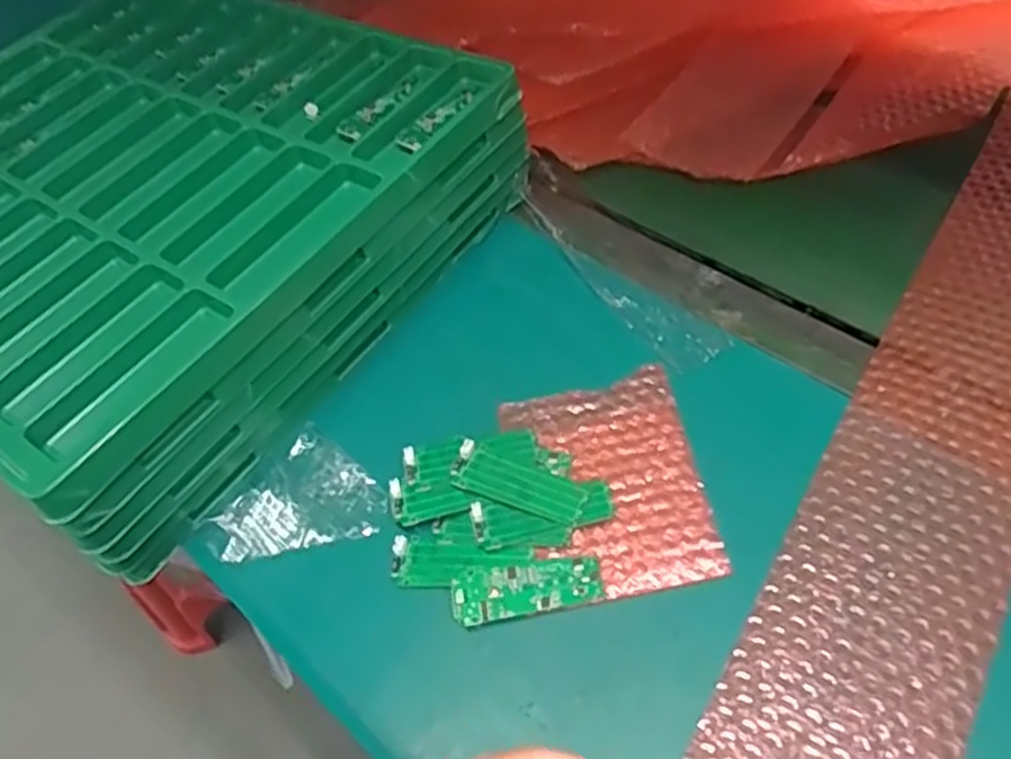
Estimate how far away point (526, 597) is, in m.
0.403
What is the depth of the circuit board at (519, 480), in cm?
43.4
